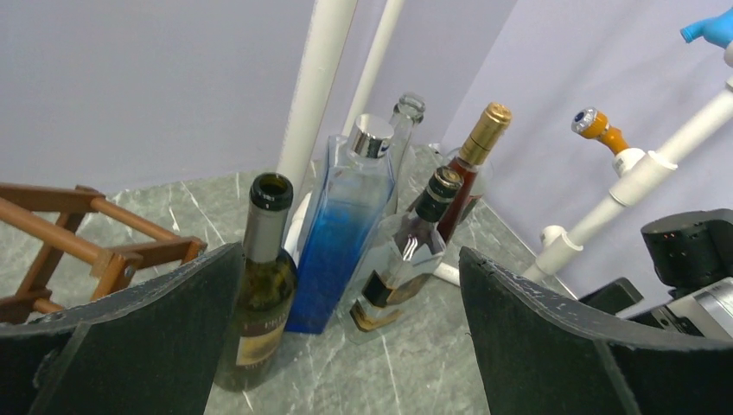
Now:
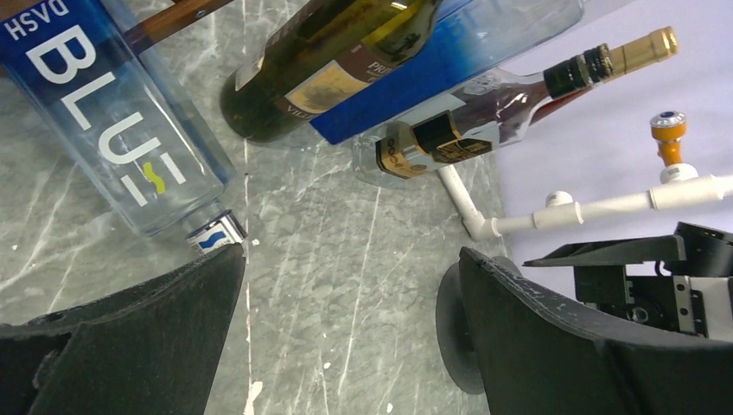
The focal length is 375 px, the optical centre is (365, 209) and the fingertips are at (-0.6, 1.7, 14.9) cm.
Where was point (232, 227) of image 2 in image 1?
out of view
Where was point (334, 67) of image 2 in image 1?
[245, 339]
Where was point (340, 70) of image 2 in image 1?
[250, 338]
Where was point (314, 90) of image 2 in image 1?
[248, 353]
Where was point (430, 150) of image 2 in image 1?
[384, 304]
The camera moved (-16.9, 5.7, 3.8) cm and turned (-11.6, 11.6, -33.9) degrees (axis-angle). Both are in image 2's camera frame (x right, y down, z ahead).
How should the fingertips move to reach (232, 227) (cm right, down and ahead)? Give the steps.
In image 1: out of view, so can't triangulate
Depth ~ 23.7 cm
Right of the camera = (x - centre x) * depth / focal length = (232 - 365) * 23.7 / 375 = -8.4 cm
Down from the camera = (y - centre y) * depth / focal length = (227 - 209) * 23.7 / 375 = 1.1 cm
Offset = (right, down, depth) - fingertips = (-8.4, 1.1, 23.7) - (-0.6, 1.7, 14.9) = (-7.8, -0.6, 8.8) cm
Between the fingers? no
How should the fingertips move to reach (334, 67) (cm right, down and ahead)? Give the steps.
In image 1: (245, 339)
Lens distortion: small
Corrected for the turn = (245, 339) rotated by (11.6, -11.6, 33.9) degrees = (127, 155)
Disparity in x = 127 - 334 = -207 px
Pixels from centre = 127 - 365 = -238 px
Depth = (focal length * move right - pixels from centre * move ahead) / disparity = (375 * (-16.9) - (-238) * 3.8) / (-207) = (-6337.5 - (-904.4)) / (-207) = -5433.1 / (-207) = 26.2 cm
Right of the camera = (x - centre x) * depth / focal length = (334 - 365) * 26.2 / 375 = -2.2 cm
Down from the camera = (y - centre y) * depth / focal length = (67 - 209) * 26.2 / 375 = -9.9 cm
Offset = (right, down, depth) - fingertips = (-2.2, -9.9, 26.2) - (-0.6, 1.7, 14.9) = (-1.6, -11.6, 11.3) cm
Between the fingers? no
